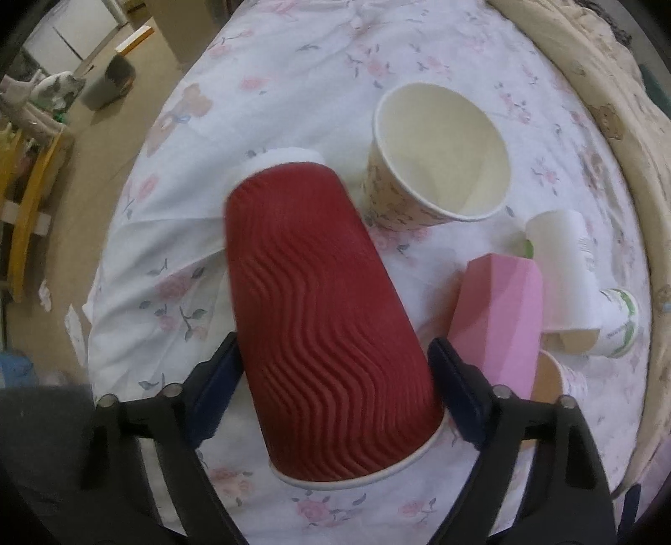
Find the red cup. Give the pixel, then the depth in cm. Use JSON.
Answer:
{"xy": [327, 331], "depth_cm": 7.8}

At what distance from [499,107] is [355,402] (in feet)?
0.904

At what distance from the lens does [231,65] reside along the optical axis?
0.145 meters

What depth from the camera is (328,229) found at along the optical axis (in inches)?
3.73

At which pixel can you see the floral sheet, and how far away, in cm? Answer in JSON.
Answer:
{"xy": [294, 63], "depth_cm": 15.5}

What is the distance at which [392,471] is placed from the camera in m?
0.062

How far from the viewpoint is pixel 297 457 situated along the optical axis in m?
0.069

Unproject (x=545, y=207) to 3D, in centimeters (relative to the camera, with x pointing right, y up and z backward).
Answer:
(18.9, 5.6, -17.3)

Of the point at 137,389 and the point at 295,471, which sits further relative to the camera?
the point at 137,389

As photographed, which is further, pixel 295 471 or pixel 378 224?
pixel 378 224

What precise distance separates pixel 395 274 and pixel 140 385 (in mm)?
178

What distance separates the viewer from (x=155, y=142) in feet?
0.444

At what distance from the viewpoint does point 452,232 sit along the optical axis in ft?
0.529

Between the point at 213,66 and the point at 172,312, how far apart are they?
0.194m

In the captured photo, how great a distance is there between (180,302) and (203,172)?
0.266 ft

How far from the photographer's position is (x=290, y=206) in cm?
9.6

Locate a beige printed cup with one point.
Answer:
[436, 155]

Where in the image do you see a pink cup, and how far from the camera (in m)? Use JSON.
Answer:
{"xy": [499, 319], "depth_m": 0.110}

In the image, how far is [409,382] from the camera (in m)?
0.079

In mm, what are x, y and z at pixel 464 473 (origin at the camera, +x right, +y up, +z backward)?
(104, -167, -141)

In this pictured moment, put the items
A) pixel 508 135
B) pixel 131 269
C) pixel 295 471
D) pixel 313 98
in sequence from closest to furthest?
pixel 295 471 → pixel 131 269 → pixel 313 98 → pixel 508 135
